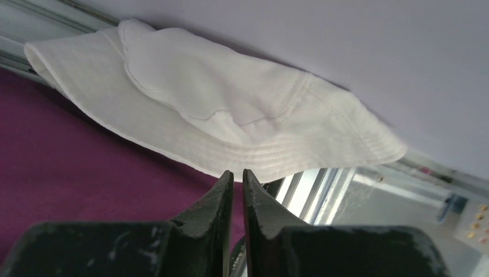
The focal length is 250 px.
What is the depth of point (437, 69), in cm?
11.8
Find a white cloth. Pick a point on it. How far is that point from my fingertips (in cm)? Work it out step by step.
Where the fingertips would meet: at (238, 174), depth ≈ 14.9 cm
White cloth: at (225, 109), depth ≈ 17.3 cm
Forward = object depth − fingertip depth = 17.3 − 14.9 = 2.4 cm
Right of the fingertips ≈ -1.0 cm
Down from the fingertips ≈ -4.1 cm
Straight-line distance = √(forward² + right² + down²) = √(2.4² + (-1.0)² + (-4.1)²) = 4.9 cm
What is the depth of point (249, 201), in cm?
9.6
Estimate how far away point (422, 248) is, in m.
0.03
